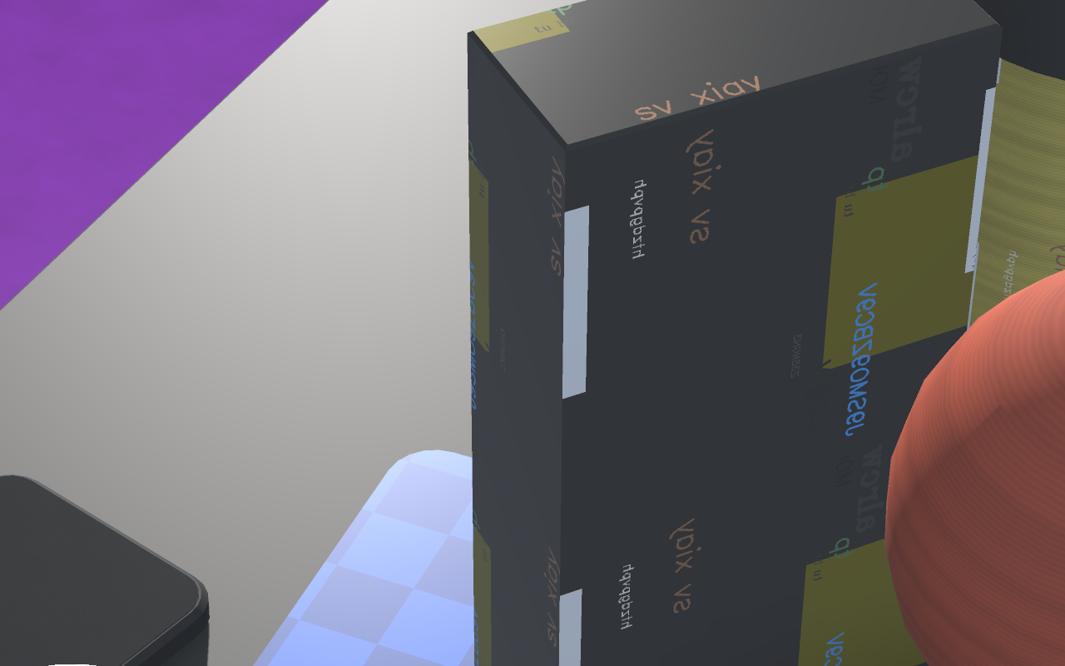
Input: Answer this for the image: the surface at x=73, y=299 closer to the camera than the surface at x=674, y=500?
Output: no
Input: farther from camera: the surface at x=638, y=368 or the surface at x=968, y=421?
Output: the surface at x=638, y=368
Input: Could you check if the surface at x=994, y=586 is closer to the camera than 40 cm?
Output: yes
Input: I want to know how far the surface at x=73, y=299 is from the surface at x=776, y=145.
Output: about 29.2 cm
Input: Estimate the real-world distance between the surface at x=994, y=586 and the surface at x=968, y=421.
Output: about 1.7 cm
Input: Find the depth of the surface at x=547, y=219.
Output: about 55.2 cm
Input: So how far away from us is the surface at x=776, y=145 in this picture?
Output: about 55.6 cm
